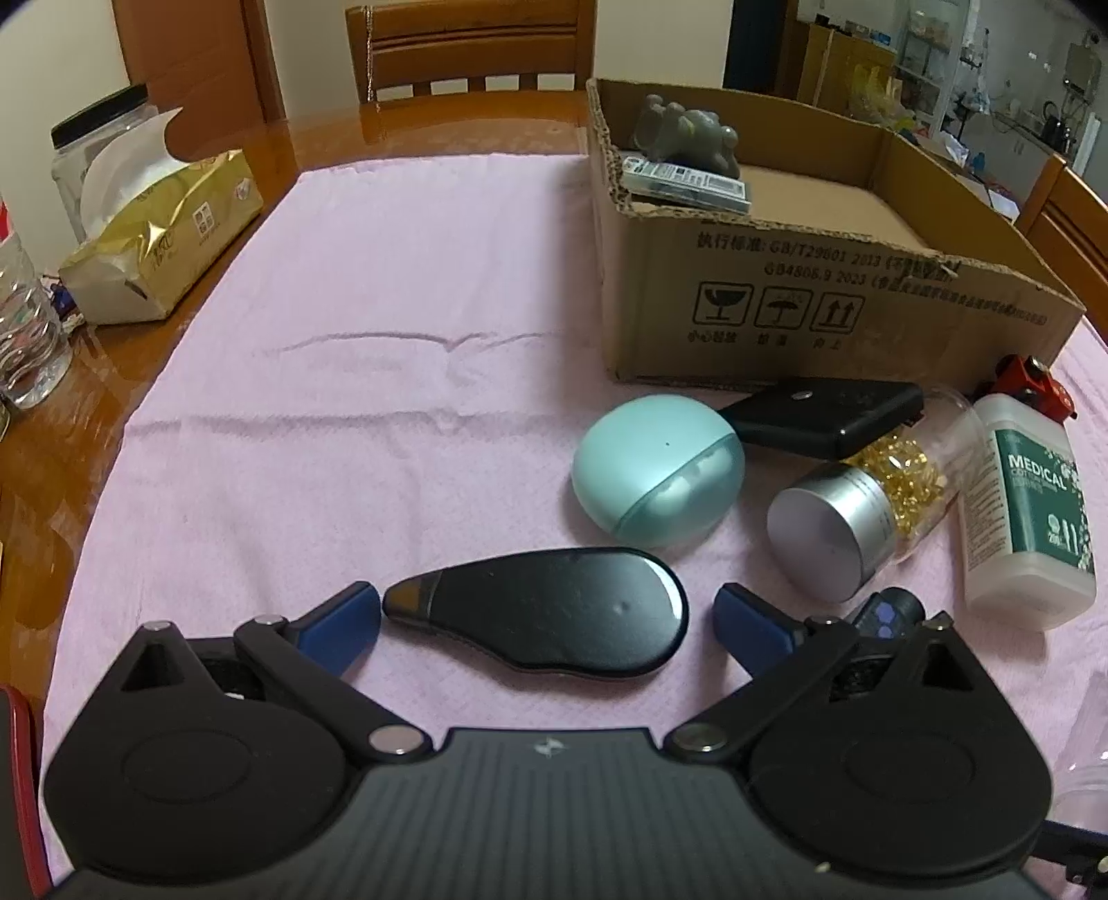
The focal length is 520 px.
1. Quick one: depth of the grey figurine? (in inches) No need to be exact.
11 inches.
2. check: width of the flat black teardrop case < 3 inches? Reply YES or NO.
YES.
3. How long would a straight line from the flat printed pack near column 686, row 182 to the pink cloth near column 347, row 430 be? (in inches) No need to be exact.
9 inches.
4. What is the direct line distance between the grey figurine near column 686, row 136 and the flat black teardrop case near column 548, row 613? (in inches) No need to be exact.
12 inches.
